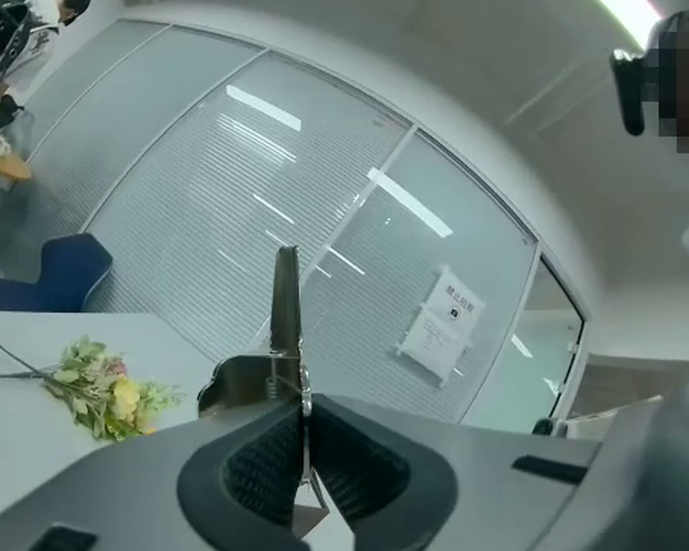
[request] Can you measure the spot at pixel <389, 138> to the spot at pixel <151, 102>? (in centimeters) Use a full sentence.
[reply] distance from the spot at pixel <389, 138> to the spot at pixel <151, 102> is roughly 144.1cm
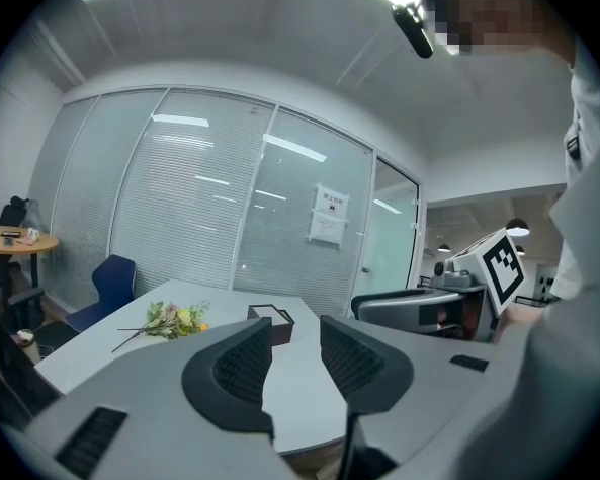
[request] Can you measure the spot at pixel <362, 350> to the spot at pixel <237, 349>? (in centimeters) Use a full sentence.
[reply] distance from the spot at pixel <362, 350> to the spot at pixel <237, 349> is roughly 6.5cm
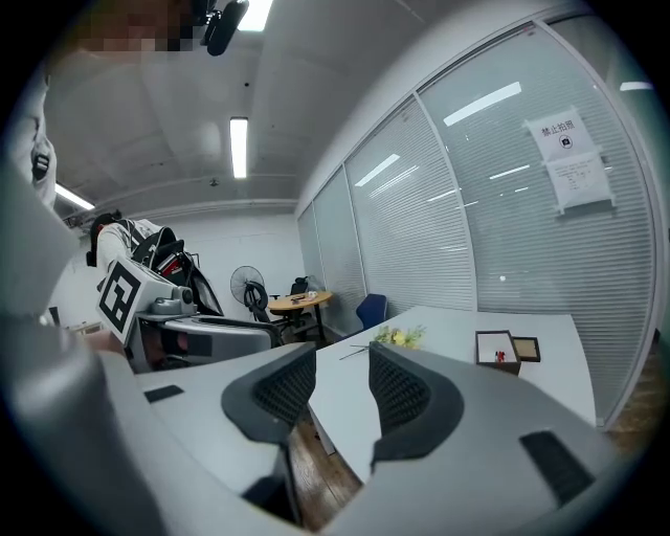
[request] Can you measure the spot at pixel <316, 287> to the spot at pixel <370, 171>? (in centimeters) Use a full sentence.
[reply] distance from the spot at pixel <316, 287> to the spot at pixel <370, 171> is roughly 235.0cm
